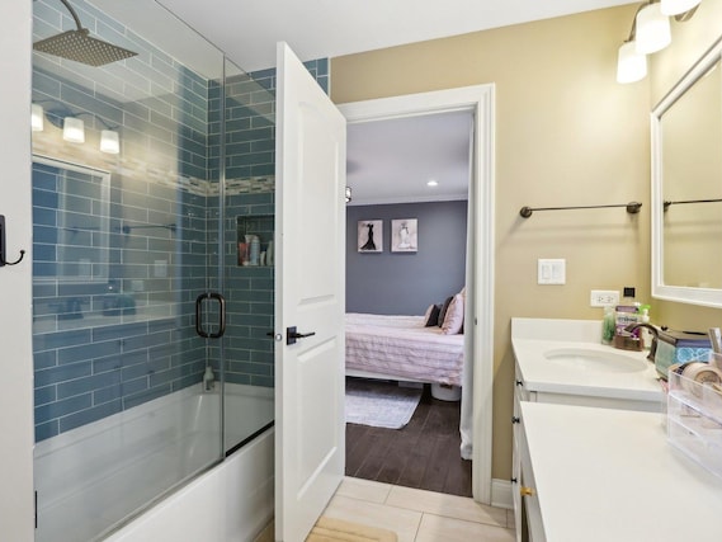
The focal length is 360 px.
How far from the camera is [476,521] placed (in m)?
1.80

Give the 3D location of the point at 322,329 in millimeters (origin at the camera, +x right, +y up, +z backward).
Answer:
(-186, -287, -1792)

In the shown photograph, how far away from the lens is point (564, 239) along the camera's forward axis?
1.81m

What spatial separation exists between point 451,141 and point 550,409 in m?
2.86

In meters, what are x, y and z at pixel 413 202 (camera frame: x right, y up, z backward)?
(0.81, 1.06, -5.61)

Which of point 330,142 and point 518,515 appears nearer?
point 518,515

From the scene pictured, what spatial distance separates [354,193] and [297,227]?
3933 millimetres

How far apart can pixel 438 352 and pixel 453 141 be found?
6.35 ft

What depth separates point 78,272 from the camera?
1.75 m

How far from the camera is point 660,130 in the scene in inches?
62.4

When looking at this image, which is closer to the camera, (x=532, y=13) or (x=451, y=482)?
(x=532, y=13)

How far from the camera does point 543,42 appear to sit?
182 cm

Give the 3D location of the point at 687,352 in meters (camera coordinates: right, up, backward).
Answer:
(0.97, -0.24, -1.06)

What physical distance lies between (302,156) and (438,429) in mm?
2288

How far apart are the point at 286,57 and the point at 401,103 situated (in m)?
0.78

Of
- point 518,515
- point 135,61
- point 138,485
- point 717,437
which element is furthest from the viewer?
point 135,61

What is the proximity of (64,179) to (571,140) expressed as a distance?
2.41 m

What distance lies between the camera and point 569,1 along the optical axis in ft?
5.55

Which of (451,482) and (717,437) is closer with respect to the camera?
(717,437)

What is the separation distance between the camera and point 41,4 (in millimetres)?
1448

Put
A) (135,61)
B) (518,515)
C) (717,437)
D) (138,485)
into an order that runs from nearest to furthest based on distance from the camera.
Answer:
(717,437) < (518,515) < (138,485) < (135,61)

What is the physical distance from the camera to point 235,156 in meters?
2.30

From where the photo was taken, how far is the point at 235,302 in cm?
228
